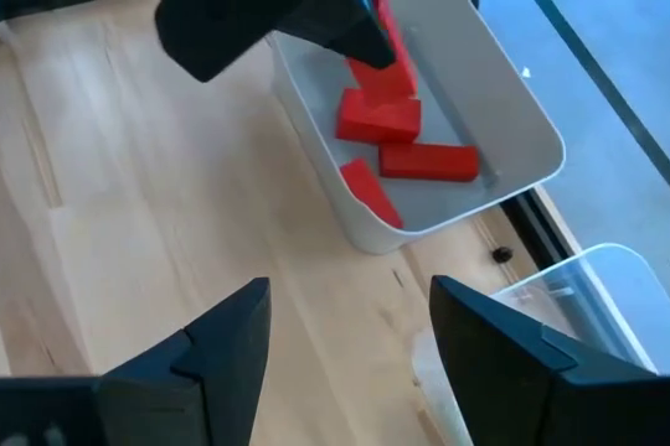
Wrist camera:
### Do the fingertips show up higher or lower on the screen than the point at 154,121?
Lower.

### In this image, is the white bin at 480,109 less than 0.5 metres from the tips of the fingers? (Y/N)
Y.

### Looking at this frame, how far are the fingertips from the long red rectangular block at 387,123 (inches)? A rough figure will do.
9 inches.

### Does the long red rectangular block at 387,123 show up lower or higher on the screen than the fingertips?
Higher.

